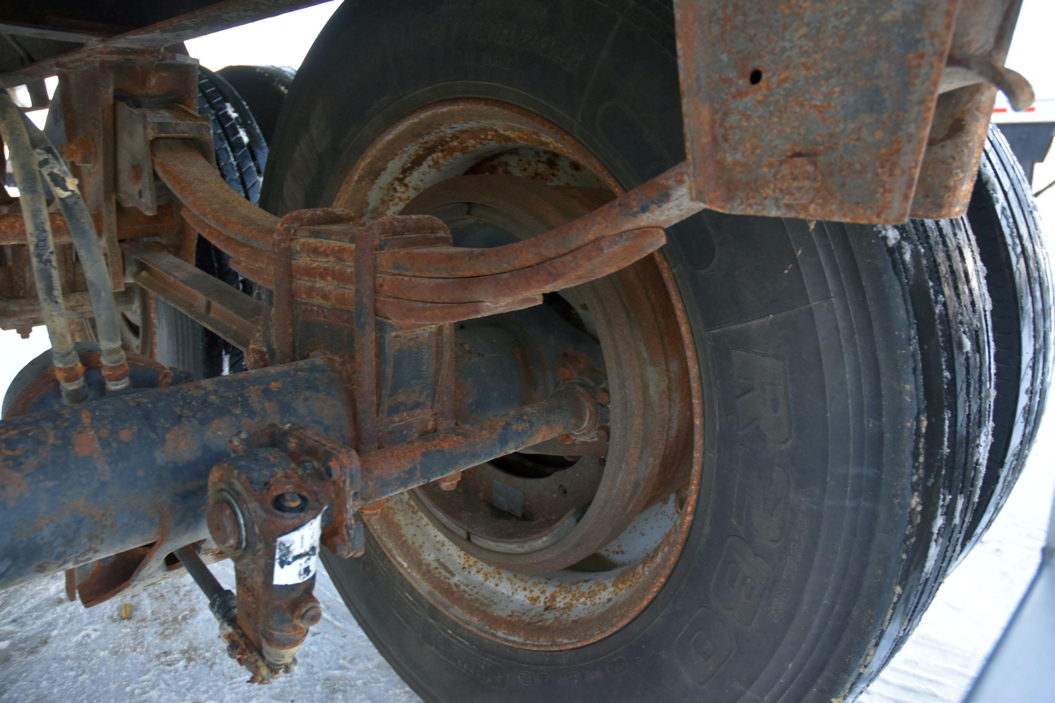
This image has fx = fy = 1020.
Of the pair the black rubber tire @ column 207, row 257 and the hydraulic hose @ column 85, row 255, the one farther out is the black rubber tire.
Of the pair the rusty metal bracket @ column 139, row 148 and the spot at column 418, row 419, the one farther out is the rusty metal bracket @ column 139, row 148.
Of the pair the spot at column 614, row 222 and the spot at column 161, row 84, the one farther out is the spot at column 161, row 84.
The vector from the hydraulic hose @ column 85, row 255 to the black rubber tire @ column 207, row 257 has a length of 0.7 m.
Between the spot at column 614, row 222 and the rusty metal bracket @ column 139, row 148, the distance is 0.8 m.
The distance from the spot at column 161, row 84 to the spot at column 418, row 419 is 0.7 m.
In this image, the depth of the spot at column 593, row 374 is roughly 1.3 m.
